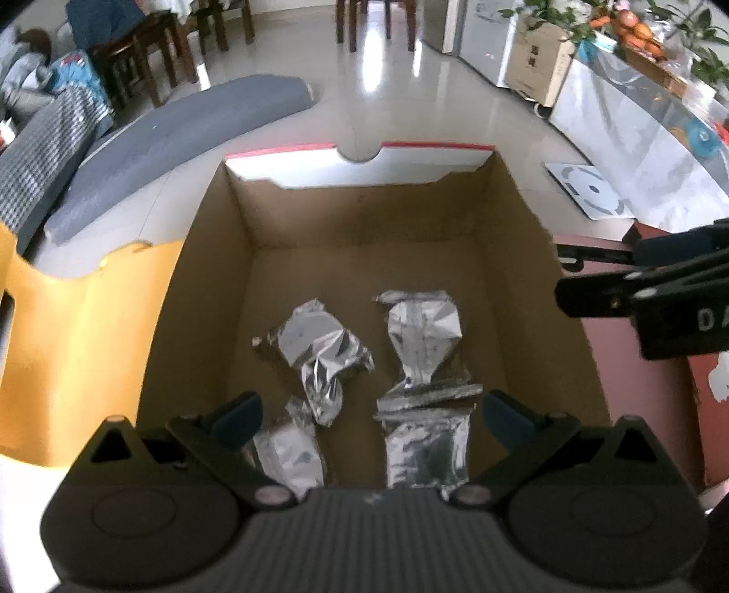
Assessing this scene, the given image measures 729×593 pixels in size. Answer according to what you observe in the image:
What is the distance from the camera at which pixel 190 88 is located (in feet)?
4.35

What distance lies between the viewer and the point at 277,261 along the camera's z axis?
32.5 cm

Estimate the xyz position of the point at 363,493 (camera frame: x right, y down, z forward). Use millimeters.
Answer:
(-2, 34, 57)

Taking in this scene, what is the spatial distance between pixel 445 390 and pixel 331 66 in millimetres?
1723

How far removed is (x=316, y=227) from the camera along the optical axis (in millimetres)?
313

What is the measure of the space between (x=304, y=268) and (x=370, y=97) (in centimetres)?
111.5

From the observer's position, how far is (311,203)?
0.29 m

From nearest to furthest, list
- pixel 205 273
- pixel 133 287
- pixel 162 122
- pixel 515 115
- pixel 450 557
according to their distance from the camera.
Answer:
pixel 450 557, pixel 205 273, pixel 133 287, pixel 162 122, pixel 515 115

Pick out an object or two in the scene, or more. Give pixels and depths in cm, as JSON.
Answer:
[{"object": "open cardboard box", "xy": [219, 274], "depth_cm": 24.7}, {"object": "yellow plastic chair", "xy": [82, 319], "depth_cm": 29.9}]

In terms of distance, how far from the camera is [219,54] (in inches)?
67.70

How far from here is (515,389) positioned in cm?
23.7

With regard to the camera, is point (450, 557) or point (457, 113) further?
point (457, 113)

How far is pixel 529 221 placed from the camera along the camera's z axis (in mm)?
211

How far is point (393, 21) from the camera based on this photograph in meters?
1.82

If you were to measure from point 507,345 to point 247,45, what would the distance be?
2.70m

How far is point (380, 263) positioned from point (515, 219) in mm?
137

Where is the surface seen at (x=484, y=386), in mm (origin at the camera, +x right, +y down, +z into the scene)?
(89, 59, 251)

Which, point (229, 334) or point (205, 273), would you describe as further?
point (229, 334)
